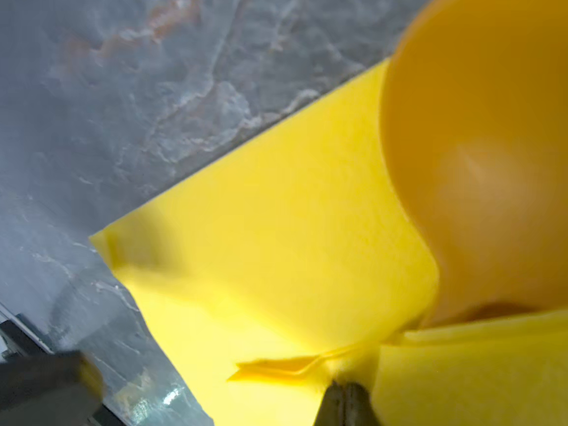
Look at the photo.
How far does the camera sit from point (152, 267)?
0.137m
How far does the camera sit from point (49, 26)?
0.120m
How far does the camera sit from point (112, 359)?
0.229m
How far does the camera sit from point (167, 358)?
0.173m
